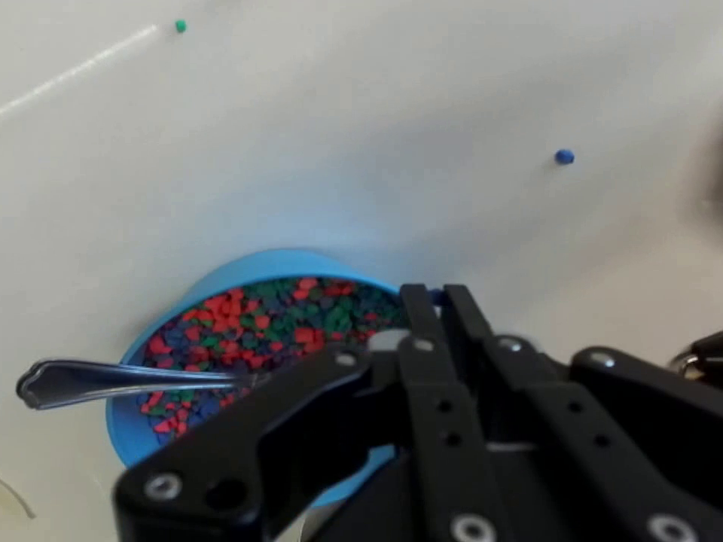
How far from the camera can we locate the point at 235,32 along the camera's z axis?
23.5 cm

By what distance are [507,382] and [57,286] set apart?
254 mm

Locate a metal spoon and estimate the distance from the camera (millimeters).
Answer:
(124, 382), 235 millimeters

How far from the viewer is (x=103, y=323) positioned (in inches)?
11.88

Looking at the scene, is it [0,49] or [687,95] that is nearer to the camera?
[0,49]

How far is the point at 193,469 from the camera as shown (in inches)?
3.41

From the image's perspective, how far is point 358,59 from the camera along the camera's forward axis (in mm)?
254

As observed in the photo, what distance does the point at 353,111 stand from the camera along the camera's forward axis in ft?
0.88

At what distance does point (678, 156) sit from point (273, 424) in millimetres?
319

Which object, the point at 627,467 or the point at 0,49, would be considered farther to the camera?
the point at 0,49

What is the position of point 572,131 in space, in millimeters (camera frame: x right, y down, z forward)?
(112, -75, 302)

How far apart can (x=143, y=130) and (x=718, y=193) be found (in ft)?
1.10

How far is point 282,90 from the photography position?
0.833 feet

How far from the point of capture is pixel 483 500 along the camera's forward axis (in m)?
0.07

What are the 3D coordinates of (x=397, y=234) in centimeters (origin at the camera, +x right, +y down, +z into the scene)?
(2.0, -2.1, 31.4)

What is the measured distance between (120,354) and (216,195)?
0.12 metres

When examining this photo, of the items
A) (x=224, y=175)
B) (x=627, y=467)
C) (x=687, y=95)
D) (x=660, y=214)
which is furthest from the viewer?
(x=660, y=214)

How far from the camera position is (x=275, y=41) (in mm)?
241
